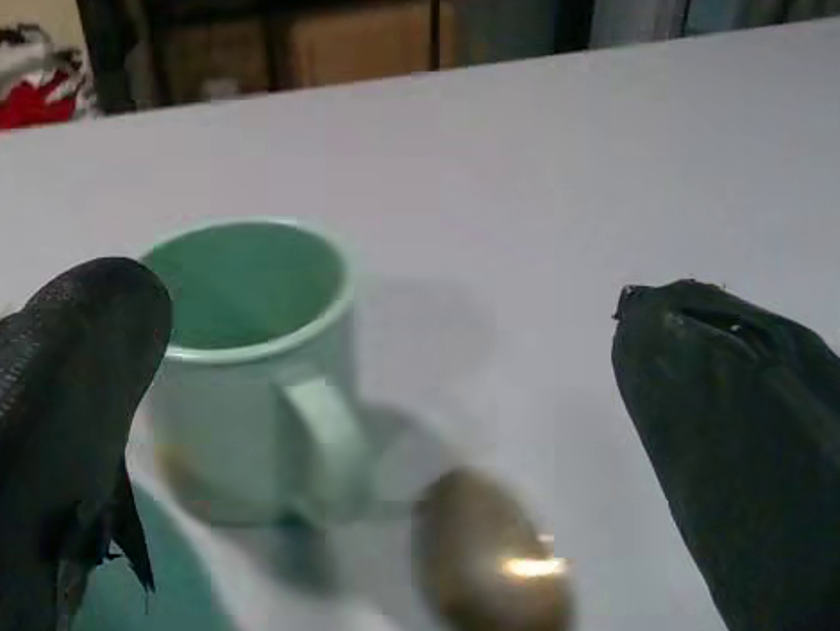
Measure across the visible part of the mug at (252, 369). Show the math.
Real span: about 11.2 cm
Edge pixels: (238, 221), (268, 520)
Span in pixels = sqrt((268 - 238)^2 + (520 - 221)^2) = 301 px
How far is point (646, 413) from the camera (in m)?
0.091
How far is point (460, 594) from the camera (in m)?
0.233
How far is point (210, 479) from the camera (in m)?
0.254
